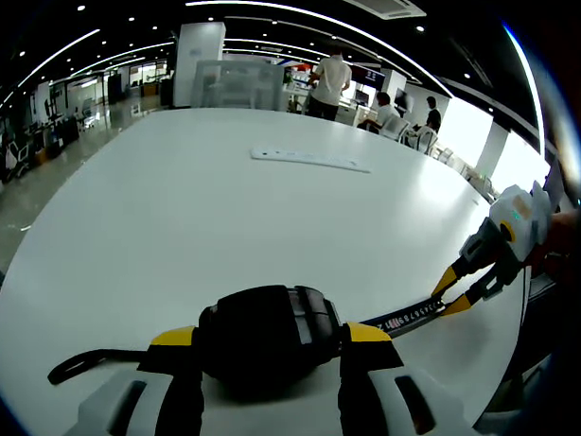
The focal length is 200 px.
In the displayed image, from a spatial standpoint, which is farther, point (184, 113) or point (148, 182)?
point (184, 113)

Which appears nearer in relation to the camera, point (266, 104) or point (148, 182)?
point (148, 182)

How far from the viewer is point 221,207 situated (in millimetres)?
255

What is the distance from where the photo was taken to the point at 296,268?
207 millimetres

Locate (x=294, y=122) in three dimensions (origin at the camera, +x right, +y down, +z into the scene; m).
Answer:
(0.020, -0.371, 0.721)

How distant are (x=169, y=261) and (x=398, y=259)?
0.941 feet

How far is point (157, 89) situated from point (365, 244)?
6166mm

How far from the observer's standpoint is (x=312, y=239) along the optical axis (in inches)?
9.63

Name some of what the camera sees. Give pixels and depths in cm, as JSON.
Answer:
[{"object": "tape measure case", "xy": [266, 321], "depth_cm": 7.5}]

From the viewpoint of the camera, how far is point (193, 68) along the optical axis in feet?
11.029

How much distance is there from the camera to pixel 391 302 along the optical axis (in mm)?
194

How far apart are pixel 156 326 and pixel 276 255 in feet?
0.463

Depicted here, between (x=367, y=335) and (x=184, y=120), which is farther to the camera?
(x=184, y=120)

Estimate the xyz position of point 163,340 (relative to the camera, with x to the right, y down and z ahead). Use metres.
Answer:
(-0.060, 0.058, 0.069)

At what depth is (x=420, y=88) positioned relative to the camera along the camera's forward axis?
14.516 feet

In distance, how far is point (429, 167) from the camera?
0.804m

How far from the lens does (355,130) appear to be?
35.60 inches

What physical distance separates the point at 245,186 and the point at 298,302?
0.244 metres
